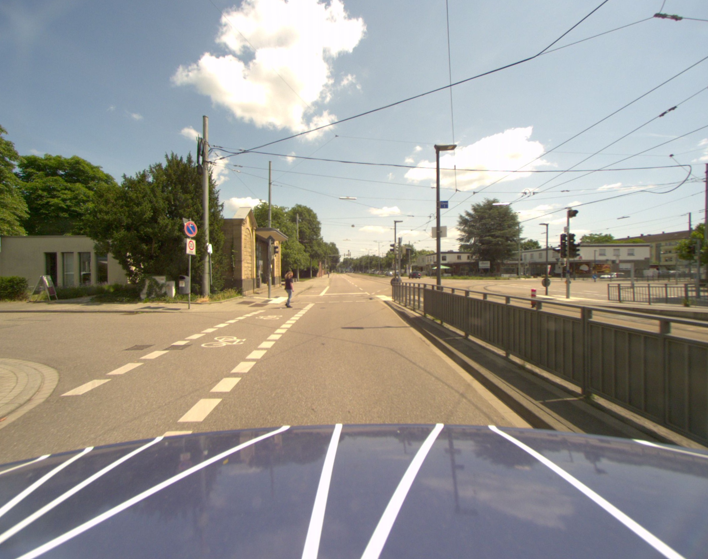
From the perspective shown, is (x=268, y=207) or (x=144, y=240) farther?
(x=268, y=207)

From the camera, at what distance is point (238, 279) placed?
657 inches

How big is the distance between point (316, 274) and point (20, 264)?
48816 millimetres

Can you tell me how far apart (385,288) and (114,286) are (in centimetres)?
1552

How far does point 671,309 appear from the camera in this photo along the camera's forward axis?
10.3 meters

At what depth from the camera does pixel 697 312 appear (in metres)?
9.57

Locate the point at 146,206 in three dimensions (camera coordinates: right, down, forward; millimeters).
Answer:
(-8662, -3014, 11951)

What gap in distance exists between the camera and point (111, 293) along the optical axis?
16.1 meters

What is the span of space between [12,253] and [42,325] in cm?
1453

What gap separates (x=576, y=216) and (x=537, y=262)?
7189cm

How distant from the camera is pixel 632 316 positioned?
8829 millimetres

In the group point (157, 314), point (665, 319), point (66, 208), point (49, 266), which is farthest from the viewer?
point (66, 208)

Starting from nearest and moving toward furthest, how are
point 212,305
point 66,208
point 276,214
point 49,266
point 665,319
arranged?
point 665,319 → point 212,305 → point 49,266 → point 66,208 → point 276,214

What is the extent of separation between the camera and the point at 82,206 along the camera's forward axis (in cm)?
2522

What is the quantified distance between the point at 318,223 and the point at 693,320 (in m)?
52.1

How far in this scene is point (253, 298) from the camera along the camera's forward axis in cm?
1710

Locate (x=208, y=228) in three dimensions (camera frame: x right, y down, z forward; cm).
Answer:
(-731, -257, 1458)

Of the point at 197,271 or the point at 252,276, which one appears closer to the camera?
the point at 197,271

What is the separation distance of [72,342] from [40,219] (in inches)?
1287

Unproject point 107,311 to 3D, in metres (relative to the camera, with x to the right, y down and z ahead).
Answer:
(-9.46, 1.21, 10.98)

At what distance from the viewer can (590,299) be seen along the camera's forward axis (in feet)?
42.4

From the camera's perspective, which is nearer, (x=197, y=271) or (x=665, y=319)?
(x=665, y=319)

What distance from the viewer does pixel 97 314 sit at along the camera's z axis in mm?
10538
